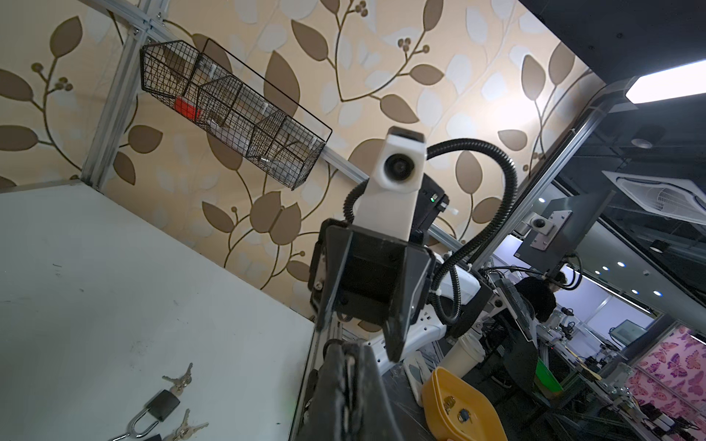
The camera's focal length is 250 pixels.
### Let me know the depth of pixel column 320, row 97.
approximately 25.0 in

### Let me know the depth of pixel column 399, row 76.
approximately 24.5 in

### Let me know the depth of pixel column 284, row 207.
approximately 28.4 in

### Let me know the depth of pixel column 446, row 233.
approximately 28.2 in

